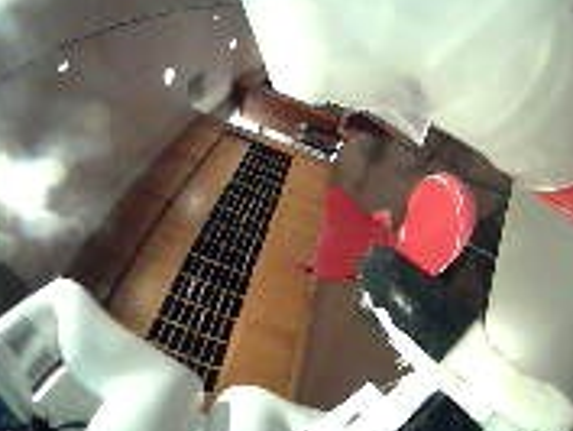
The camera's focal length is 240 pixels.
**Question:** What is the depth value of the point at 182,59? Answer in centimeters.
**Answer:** 293.3

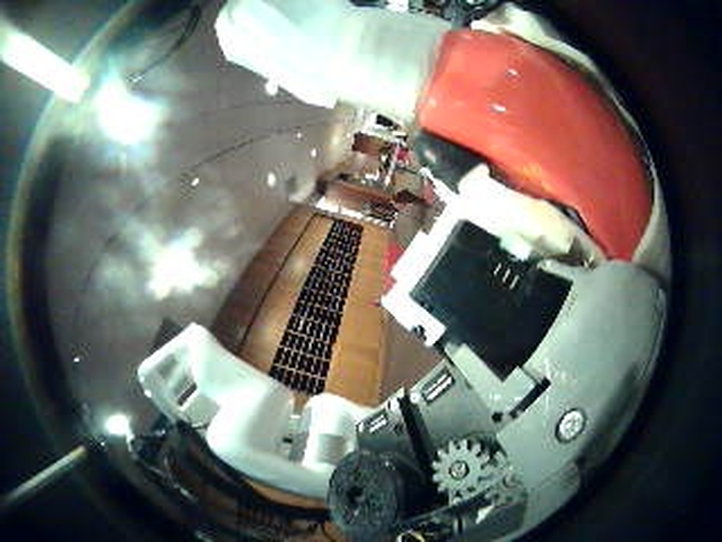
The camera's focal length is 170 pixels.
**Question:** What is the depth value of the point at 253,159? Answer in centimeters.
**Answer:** 221.8

